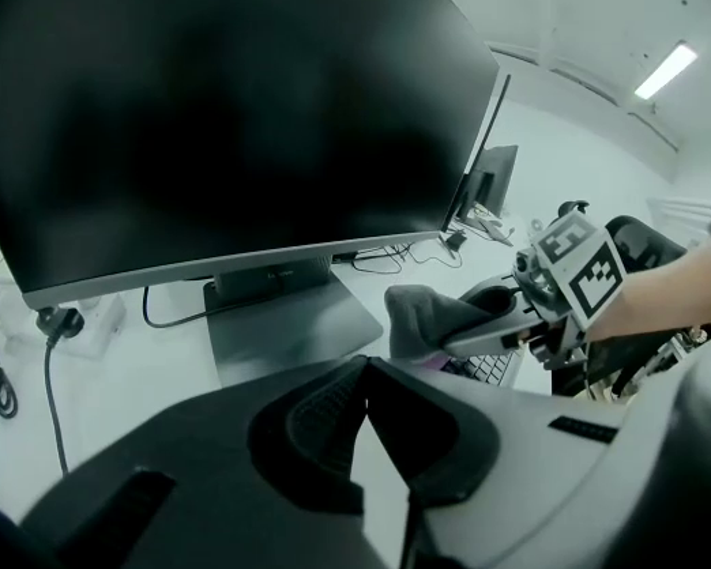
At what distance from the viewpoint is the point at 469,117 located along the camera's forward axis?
0.691 feet

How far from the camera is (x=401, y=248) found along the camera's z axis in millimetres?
545

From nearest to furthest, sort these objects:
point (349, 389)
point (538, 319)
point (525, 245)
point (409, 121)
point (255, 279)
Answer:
point (349, 389) < point (538, 319) < point (409, 121) < point (255, 279) < point (525, 245)

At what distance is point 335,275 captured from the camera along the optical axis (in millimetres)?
369

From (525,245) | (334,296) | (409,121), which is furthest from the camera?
(525,245)

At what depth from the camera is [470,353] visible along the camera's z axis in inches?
7.59

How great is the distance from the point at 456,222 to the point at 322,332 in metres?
0.957

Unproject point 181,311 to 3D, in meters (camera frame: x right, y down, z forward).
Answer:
(-0.234, 0.042, 0.233)

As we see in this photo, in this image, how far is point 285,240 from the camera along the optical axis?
184mm

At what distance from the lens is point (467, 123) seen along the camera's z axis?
21.6 centimetres

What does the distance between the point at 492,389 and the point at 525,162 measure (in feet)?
12.477

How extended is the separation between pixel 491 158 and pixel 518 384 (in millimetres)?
1118

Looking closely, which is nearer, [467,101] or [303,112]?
[303,112]

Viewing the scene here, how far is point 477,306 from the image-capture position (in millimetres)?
229

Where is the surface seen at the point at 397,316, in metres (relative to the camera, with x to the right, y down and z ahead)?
(0.043, 0.033, 0.210)

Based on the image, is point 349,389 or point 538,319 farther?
point 538,319

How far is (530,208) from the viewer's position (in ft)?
7.842

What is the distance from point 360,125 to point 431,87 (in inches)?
4.04

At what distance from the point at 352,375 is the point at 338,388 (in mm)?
13

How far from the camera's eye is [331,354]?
0.816 ft

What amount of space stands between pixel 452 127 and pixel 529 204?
11.361 ft

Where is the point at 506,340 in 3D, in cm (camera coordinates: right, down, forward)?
(14.3, 5.8, 16.9)

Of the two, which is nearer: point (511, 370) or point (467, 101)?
point (467, 101)
